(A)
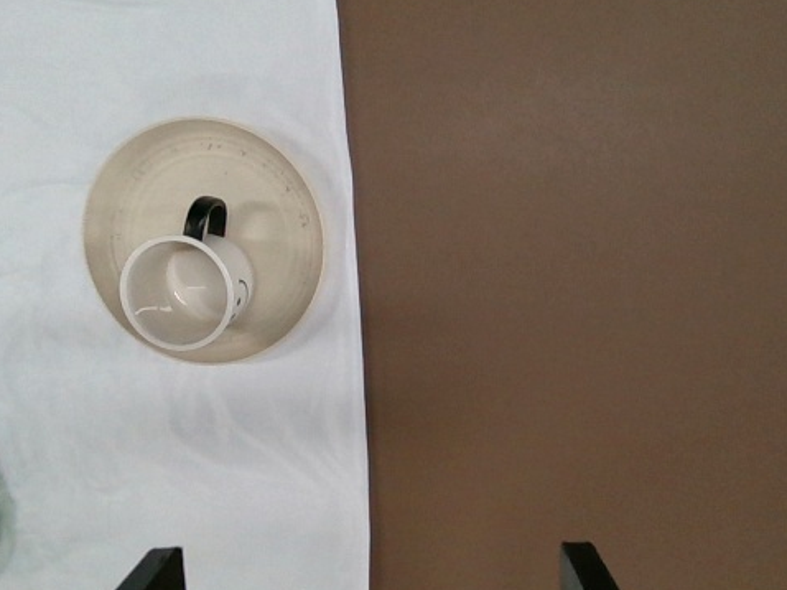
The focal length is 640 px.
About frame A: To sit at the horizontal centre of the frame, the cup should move right.
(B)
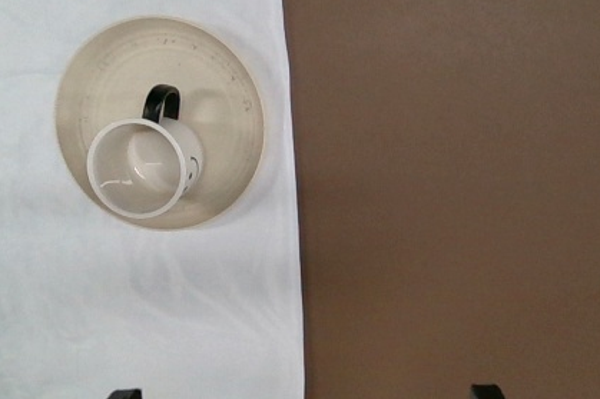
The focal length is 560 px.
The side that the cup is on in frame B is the left.
